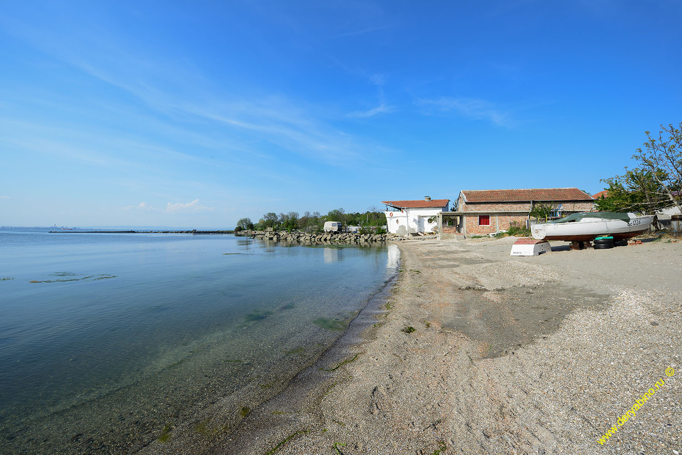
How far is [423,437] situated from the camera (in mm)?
3123

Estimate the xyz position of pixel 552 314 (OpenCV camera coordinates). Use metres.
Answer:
(4.46, 1.84, 6.51)

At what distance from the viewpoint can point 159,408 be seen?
4.30 meters

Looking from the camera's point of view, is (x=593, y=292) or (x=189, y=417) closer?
(x=189, y=417)

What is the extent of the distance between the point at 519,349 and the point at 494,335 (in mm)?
771

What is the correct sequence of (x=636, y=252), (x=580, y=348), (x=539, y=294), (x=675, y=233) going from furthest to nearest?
(x=675, y=233) → (x=636, y=252) → (x=539, y=294) → (x=580, y=348)

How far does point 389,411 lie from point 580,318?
4.74 meters

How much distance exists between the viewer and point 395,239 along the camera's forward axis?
149ft

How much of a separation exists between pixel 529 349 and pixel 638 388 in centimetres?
152

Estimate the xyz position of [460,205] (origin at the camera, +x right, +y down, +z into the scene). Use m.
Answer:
(15.59, -2.84, 40.12)

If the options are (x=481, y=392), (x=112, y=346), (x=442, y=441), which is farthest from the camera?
(x=112, y=346)

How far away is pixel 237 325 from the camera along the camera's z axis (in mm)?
7973

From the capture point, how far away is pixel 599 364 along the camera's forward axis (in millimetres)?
4109

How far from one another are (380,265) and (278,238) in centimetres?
5049

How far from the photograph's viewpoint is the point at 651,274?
28.3 ft

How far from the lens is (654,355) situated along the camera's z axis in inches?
163

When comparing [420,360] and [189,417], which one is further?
[420,360]

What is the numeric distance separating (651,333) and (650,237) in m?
15.8

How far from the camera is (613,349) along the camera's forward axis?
4.48 metres

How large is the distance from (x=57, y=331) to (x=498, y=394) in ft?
32.7

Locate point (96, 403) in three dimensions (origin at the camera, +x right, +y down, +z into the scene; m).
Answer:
(-3.59, 2.59, 4.53)

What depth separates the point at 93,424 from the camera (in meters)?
4.03
